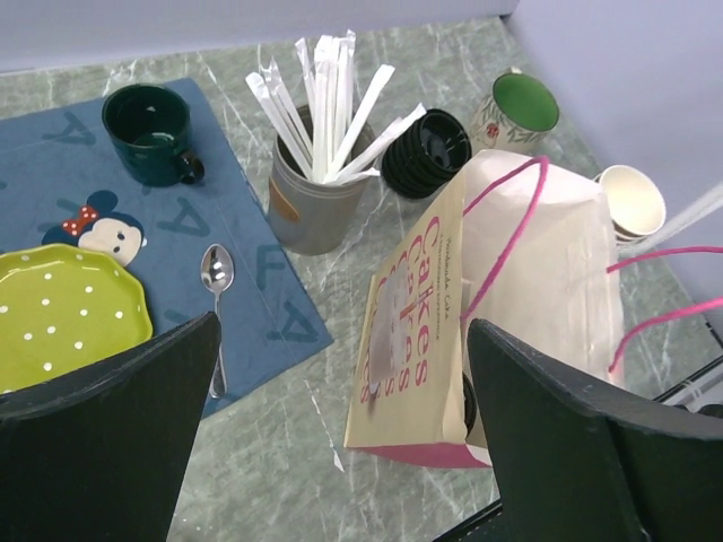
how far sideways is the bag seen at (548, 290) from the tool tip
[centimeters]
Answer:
right: 16.6
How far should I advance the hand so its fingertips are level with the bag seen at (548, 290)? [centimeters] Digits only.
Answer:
15.1
